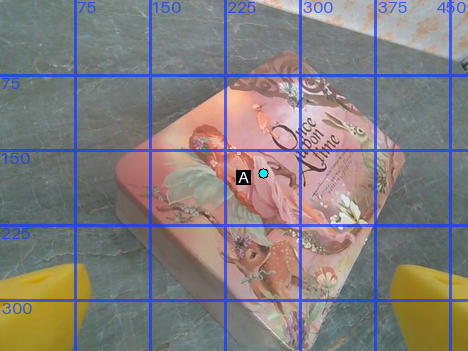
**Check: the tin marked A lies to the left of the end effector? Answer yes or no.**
no

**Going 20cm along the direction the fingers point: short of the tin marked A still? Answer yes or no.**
no

